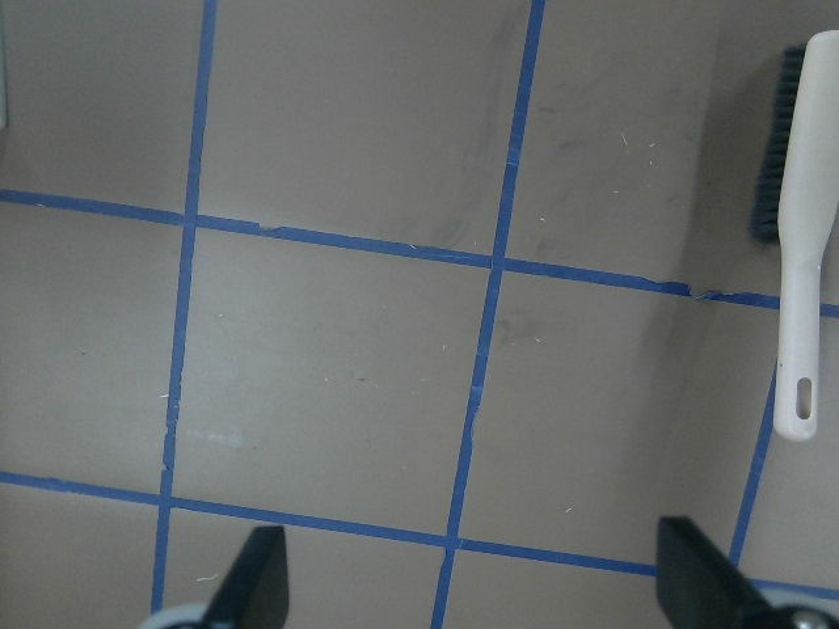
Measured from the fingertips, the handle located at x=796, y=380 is 0.34 m away.
